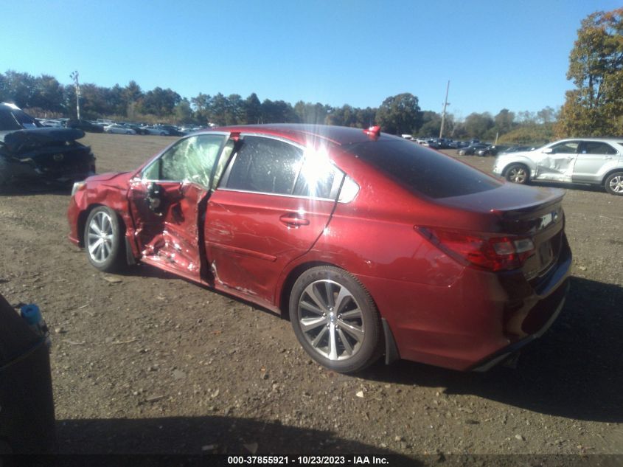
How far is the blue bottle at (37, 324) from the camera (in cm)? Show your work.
Opposite edges: (19, 307), (49, 342)
True size ≈ 20.2 cm
Size in the image = √((49 − 19)² + (342 − 307)²) = 46 px
Focal length ≈ 460 px
Distance from the camera = focal length × true size / size in the image = 460 × 20.2 / 46 = 202.0 cm
